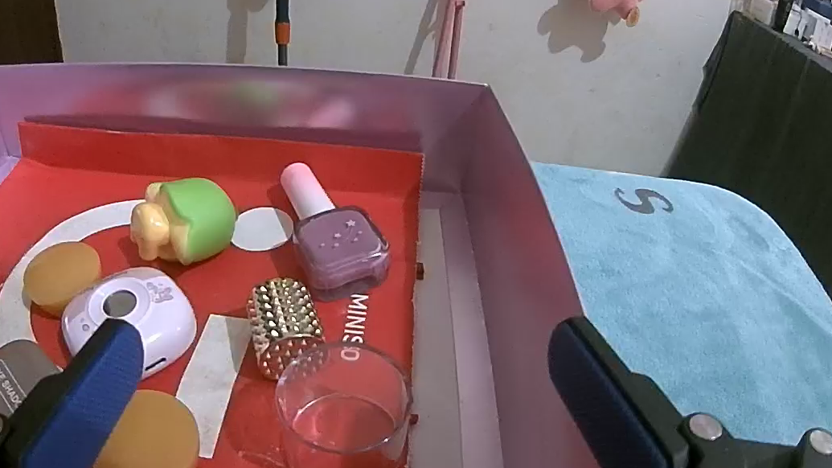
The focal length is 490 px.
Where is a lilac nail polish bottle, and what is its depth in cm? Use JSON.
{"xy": [340, 245], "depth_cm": 20.5}
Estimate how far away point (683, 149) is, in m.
1.192
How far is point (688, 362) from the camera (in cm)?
17.3
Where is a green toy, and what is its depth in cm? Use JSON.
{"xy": [183, 219], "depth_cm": 20.3}
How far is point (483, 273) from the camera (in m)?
0.210
